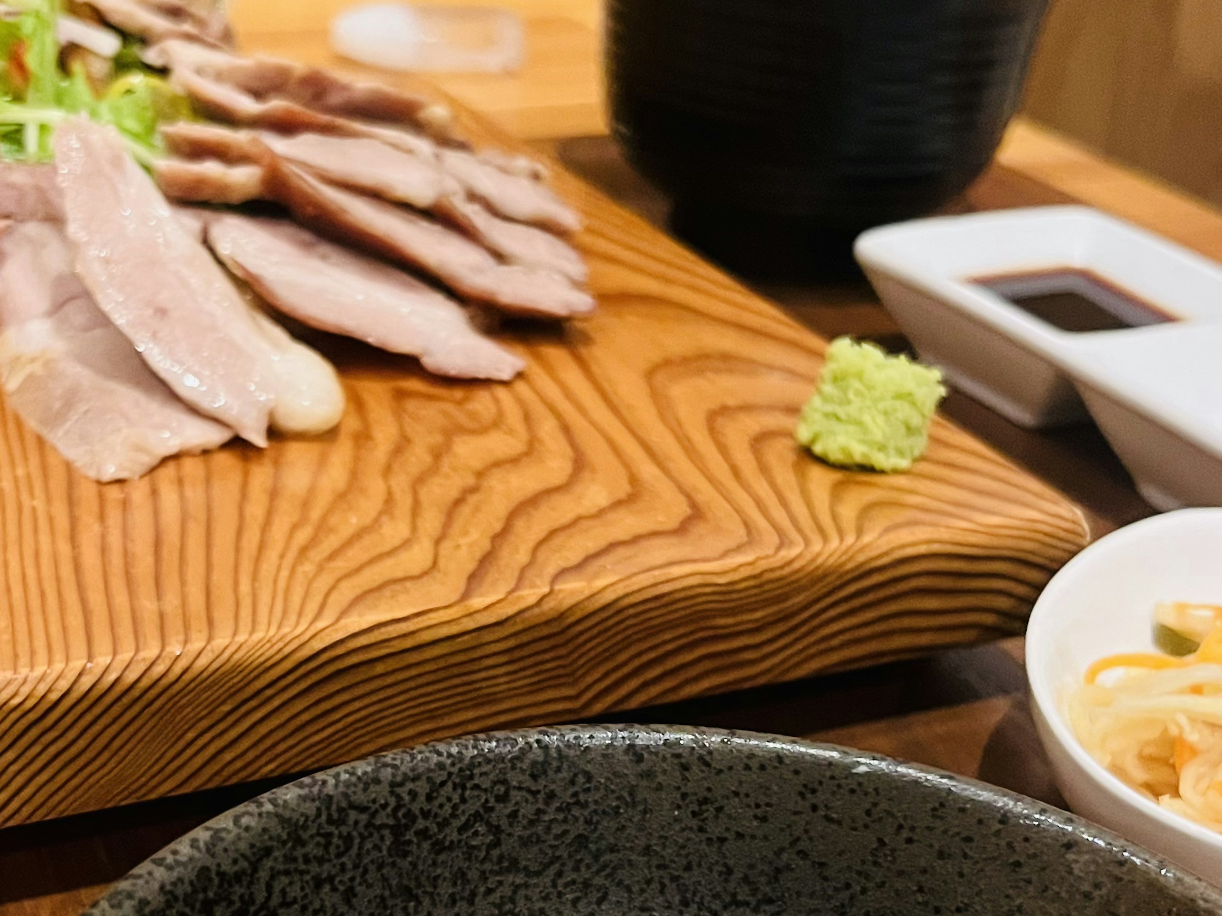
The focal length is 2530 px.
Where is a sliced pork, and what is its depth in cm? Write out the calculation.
Position in the image: (181, 296)
Edges: (56, 138), (296, 428)
Apparent size = sqrt((296 - 56)^2 + (428 - 138)^2) = 376 px
True size: about 7.2 cm
Distance = focal length * true size / apparent size = 2530 * 7.2 / 376 = 48.4 cm
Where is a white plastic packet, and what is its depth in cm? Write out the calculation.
Position in the image: (431, 37)
Edges: (329, 29), (525, 44)
Apparent size = sqrt((525 - 329)^2 + (44 - 29)^2) = 197 px
True size: about 5.9 cm
Distance = focal length * true size / apparent size = 2530 * 5.9 / 197 = 75.8 cm
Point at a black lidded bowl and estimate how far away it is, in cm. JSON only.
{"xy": [818, 21], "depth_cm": 56.1}
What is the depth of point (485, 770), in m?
0.374
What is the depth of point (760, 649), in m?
0.457
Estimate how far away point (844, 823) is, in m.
0.378
